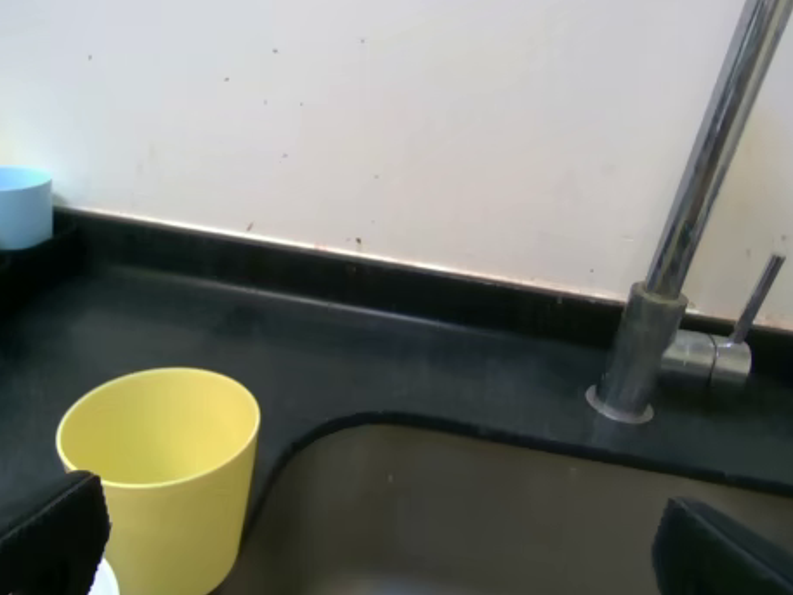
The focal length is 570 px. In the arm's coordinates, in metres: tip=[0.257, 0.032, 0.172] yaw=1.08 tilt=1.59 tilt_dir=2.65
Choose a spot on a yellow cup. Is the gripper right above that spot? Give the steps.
Yellow cup: pixel (162, 429)
Going straight down, the gripper lands: below the image
Gap right in the image ≈ -0.097 m
Gap up in the image ≈ 0.139 m
Image right, in the arm's axes = (cos(yaw), sin(yaw)) = (cos(1.08), sin(1.08)) = (0.471, 0.882)
Image up, in the arm's axes = (-sin(yaw), cos(yaw)) = (-0.882, 0.471)
Move = gap right · image right + gap up · image up = -0.097 · (0.471, 0.882) + 0.139 · (-0.882, 0.471) = (-0.168, -0.020) m
New position = tip + move = (0.257, 0.032) + (-0.168, -0.020) = (0.089, 0.012) m
Distance to move = √((-0.168)² + (-0.020)²) = 0.169 m
Lined up (within 0.02 m)? 0.169 ≥ 0.02, so no
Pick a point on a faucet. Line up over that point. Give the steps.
Faucet: pixel (708, 359)
Going straight down, the gripper lands: below the image
Gap right in the image ≈ 0.225 m
Gap up in the image ≈ 0.255 m
Image right, in the arm's axes = (cos(yaw), sin(yaw)) = (cos(1.08), sin(1.08)) = (0.471, 0.882)
Image up, in the arm's axes = (-sin(yaw), cos(yaw)) = (-0.882, 0.471)
Move = gap right · image right + gap up · image up = 0.225 · (0.471, 0.882) + 0.255 · (-0.882, 0.471) = (-0.119, 0.319) m
New position = tip + move = (0.257, 0.032) + (-0.119, 0.319) = (0.138, 0.351) m
Distance to move = √((-0.119)² + 0.319²) = 0.340 m
Already lined up (within 0.02 m)? 0.340 ≥ 0.02, so no
